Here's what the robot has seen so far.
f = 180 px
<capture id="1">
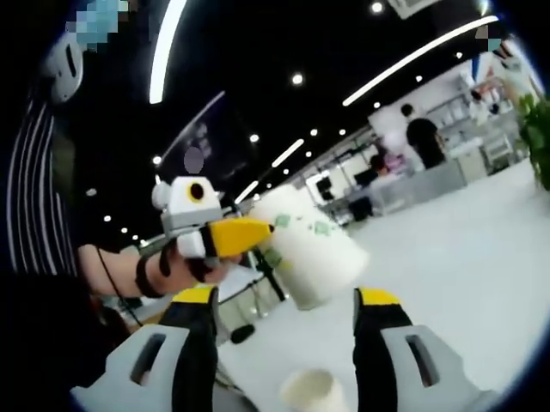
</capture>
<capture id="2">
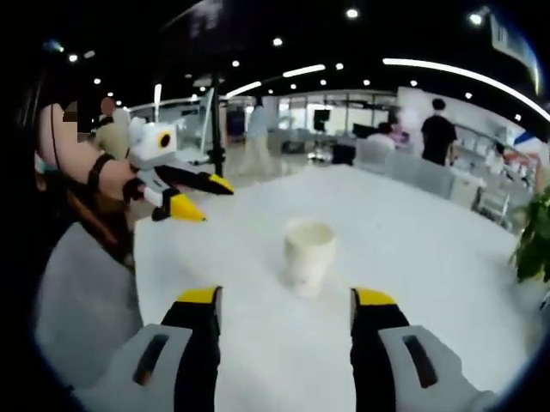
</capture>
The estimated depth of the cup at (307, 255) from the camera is 0.235 m.
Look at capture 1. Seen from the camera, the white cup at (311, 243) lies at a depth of 0.118 m.
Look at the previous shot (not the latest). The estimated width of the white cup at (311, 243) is 0.057 m.
